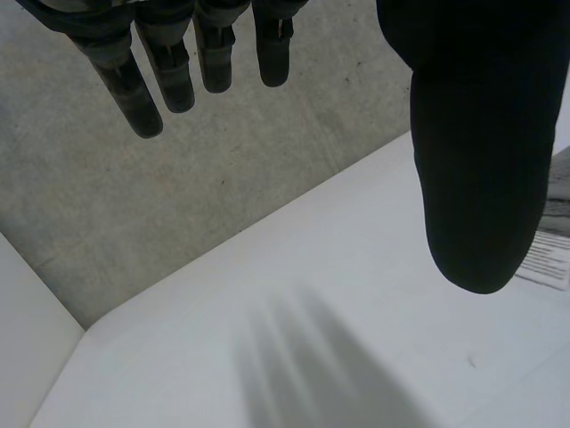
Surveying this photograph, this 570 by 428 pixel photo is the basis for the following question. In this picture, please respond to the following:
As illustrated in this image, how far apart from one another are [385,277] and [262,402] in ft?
0.48

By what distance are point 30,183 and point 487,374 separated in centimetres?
68.1

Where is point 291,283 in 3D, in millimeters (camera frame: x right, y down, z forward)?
(6, 73, 384)

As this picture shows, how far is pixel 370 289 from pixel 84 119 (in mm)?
546

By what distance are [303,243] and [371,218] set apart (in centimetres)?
9.7

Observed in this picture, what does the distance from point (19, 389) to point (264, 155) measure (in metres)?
0.50

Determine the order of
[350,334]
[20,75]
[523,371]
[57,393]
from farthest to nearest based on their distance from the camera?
[20,75]
[57,393]
[350,334]
[523,371]

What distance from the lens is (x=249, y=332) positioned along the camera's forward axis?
33.6 centimetres

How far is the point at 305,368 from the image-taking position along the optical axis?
0.26 meters

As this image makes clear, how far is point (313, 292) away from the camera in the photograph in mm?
346

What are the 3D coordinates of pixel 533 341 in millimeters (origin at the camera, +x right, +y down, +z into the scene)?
(136, 69, 190)

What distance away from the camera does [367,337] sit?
10.02 inches

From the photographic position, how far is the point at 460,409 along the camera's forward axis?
176 mm

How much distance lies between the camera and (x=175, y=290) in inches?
22.17

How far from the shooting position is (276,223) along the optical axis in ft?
2.02

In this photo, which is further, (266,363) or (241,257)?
(241,257)

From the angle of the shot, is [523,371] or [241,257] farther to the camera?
[241,257]

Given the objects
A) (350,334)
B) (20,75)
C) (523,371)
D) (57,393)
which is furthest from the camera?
(20,75)

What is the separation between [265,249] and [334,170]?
265mm

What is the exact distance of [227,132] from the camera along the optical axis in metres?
0.64

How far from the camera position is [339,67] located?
26.36 inches

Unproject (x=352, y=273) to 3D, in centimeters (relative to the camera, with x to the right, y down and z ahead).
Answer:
(6.5, 5.5, 34.5)
